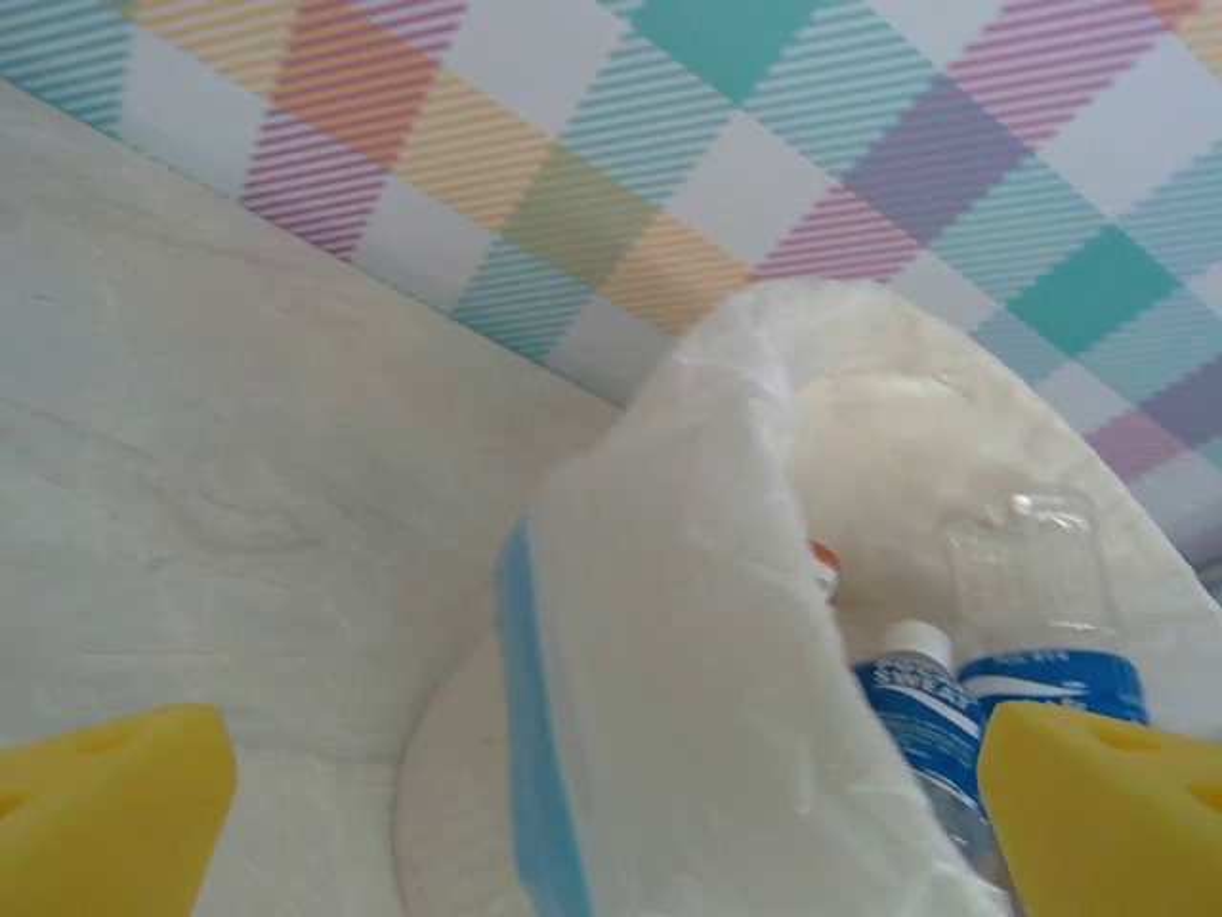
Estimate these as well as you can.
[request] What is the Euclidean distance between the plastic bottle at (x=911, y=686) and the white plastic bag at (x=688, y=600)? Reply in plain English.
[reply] Estimated: 13.5cm.
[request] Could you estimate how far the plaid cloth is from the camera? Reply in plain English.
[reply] Approximately 53.0cm.
